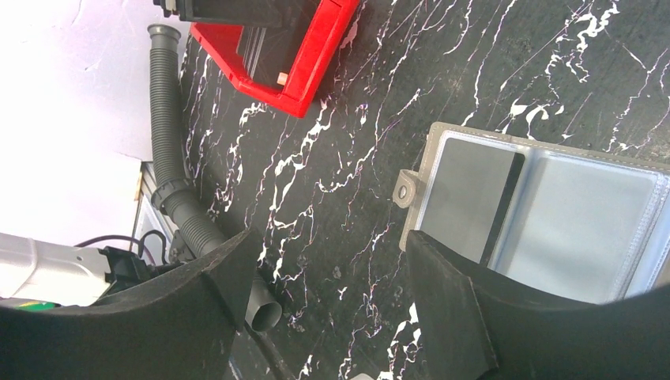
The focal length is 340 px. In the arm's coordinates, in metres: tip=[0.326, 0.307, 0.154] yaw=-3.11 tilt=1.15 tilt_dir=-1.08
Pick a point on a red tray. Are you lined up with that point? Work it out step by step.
Red tray: at (217, 37)
Spot straight below the gripper: (456, 231)
Gap right in the picture ≈ -0.225 m
Gap up in the picture ≈ 0.203 m
Picture right, in the arm's axes = (cos(yaw), sin(yaw)) = (cos(-3.11), sin(-3.11)) = (-1.000, -0.032)
Picture up, in the arm's axes = (-sin(yaw), cos(yaw)) = (0.032, -1.000)
Move = gap right * picture right + gap up * picture up = -0.225 * (-1.000, -0.032) + 0.203 * (0.032, -1.000) = (0.231, -0.196) m
Target = tip + move = (0.326, 0.307) + (0.231, -0.196) = (0.557, 0.111) m
Distance to move = sqrt(0.231^2 + (-0.196)^2) = 0.303 m
Lined up (within 0.02 m)? 0.303 >= 0.02, so no
